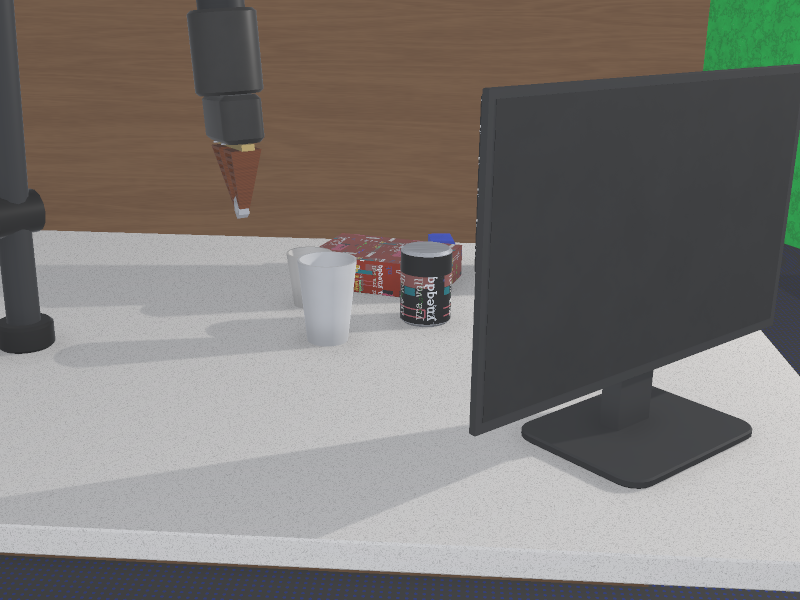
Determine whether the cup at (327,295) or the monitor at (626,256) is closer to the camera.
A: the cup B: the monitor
B: the monitor
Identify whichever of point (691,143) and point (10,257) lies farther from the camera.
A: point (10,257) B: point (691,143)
A: point (10,257)
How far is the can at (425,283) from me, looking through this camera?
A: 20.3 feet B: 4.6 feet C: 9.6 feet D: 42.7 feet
B: 4.6 feet
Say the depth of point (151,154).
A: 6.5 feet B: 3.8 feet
A: 6.5 feet
